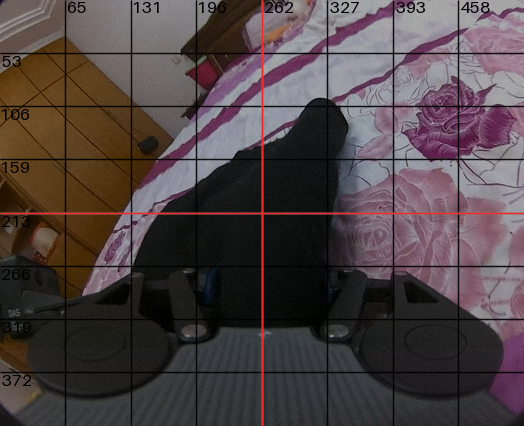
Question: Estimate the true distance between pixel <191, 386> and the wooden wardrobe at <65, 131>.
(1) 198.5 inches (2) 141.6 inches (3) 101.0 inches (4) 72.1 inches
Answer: 3

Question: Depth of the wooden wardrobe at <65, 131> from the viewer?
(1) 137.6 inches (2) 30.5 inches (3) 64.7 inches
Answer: 3

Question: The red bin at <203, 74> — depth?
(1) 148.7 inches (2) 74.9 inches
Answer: 2

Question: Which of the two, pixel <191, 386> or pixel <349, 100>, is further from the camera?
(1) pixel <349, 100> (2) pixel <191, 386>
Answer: 1

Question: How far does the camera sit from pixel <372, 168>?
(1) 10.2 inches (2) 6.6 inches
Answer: 2

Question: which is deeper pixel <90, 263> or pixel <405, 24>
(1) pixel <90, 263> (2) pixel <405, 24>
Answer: 1

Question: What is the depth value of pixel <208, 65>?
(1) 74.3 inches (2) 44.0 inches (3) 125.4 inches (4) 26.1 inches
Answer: 1

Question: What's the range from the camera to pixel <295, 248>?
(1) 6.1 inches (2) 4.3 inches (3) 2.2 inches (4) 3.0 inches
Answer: 2

